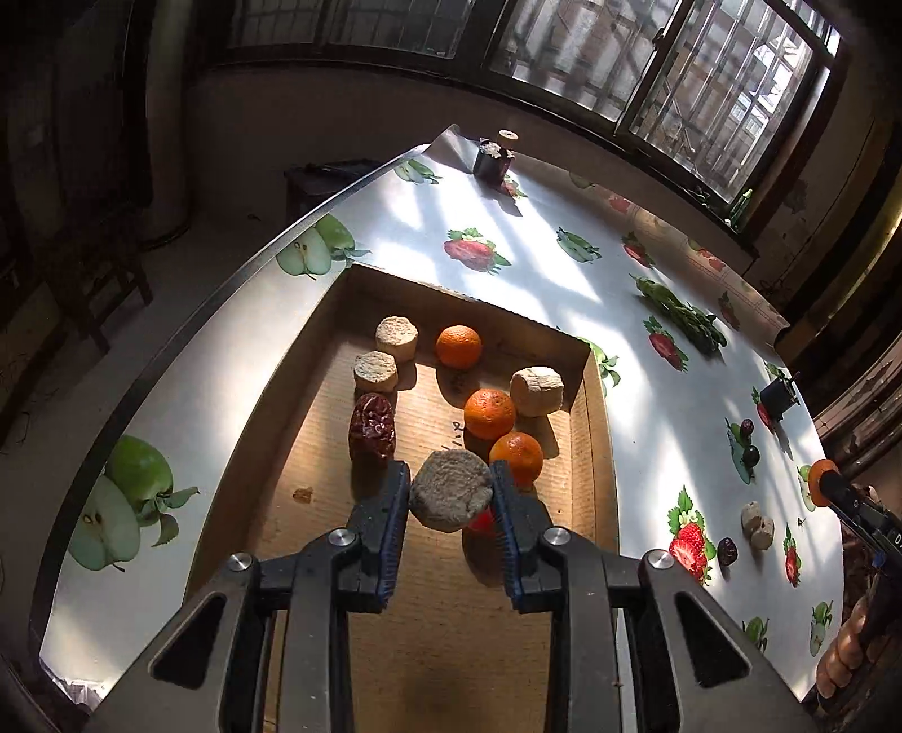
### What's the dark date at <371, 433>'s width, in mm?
Roughly 25 mm.

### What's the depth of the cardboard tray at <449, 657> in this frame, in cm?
The depth is 13.9 cm.

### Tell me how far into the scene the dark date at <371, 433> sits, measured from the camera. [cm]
Approximately 17.8 cm.

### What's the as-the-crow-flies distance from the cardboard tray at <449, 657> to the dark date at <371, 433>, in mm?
Close to 131 mm.

